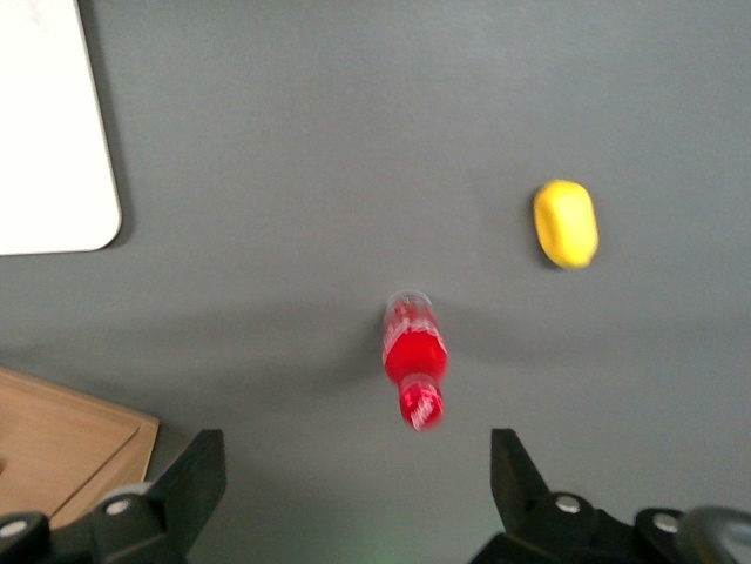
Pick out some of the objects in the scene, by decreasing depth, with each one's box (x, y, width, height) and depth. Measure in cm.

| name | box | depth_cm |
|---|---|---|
| white board | [0, 0, 121, 255] | 42.3 |
| wooden box | [0, 369, 158, 159] | 41.8 |
| yellow plastic lemon | [533, 180, 65, 89] | 40.9 |
| red bottle | [383, 291, 65, 140] | 32.5 |

